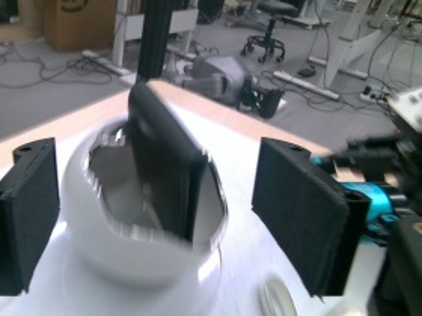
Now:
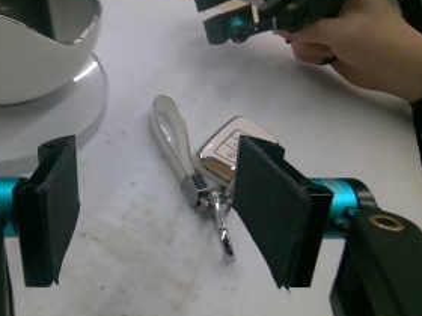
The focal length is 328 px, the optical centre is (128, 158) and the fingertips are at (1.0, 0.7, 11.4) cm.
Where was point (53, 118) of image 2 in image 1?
[178, 295]
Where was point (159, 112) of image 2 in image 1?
[269, 289]
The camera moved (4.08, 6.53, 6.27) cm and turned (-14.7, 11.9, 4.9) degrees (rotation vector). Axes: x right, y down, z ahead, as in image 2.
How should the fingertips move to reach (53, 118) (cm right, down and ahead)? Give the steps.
Same point in image 1: (178, 295)
Lens distortion: small
With the camera's turn undone = (178, 295) rotated by (14.7, -11.9, -4.9) degrees = (115, 201)
Shift in y = 201 − 118 = 83 px
Pixels from centre = 201 − 158 = 43 px
Depth = (focal length × move down − pixels from centre × move ahead) ÷ shift = (328 × 6.53 − 43 × 6.27) ÷ 83 = (2141.84 − 269.61) ÷ 83 = 1872.23 ÷ 83 = 22.6 cm
Right of the camera = (x − centre x) × depth ÷ focal length = (53 − 128) × 22.6 ÷ 328 = -5.2 cm
Down from the camera = (y − centre y) × depth ÷ focal length = (118 − 158) × 22.6 ÷ 328 = -2.8 cm
From the fingertips = (right, down, depth) − fingertips = (-5.2, -2.8, 22.6) − (1.0, 0.7, 11.4) = (-6.2, -3.5, 11.2) cm
Between the fingers? no
